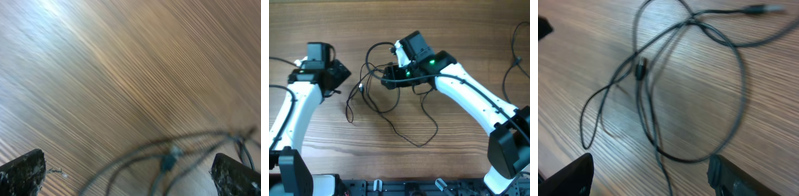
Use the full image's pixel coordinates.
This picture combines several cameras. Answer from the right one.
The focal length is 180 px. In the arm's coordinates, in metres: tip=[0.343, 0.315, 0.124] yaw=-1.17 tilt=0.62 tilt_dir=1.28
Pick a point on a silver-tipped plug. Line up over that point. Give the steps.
Silver-tipped plug: pixel (756, 8)
Spot straight below the gripper: (707, 121)
Offset right in the image ≈ 0.048 m
Offset up in the image ≈ 0.122 m
Image right, in the arm's axes = (cos(yaw), sin(yaw)) = (cos(-1.17), sin(-1.17)) = (0.390, -0.921)
Image up, in the arm's axes = (-sin(yaw), cos(yaw)) = (0.921, 0.390)
Move = offset right × image right + offset up × image up = 0.048 × (0.390, -0.921) + 0.122 × (0.921, 0.390) = (0.131, 0.003) m
New position = tip + move = (0.343, 0.315) + (0.131, 0.003) = (0.474, 0.318) m
Length of the move = √(0.131² + 0.003²) = 0.131 m
Already lined up (within 0.02 m)? 0.131 ≥ 0.02, so no
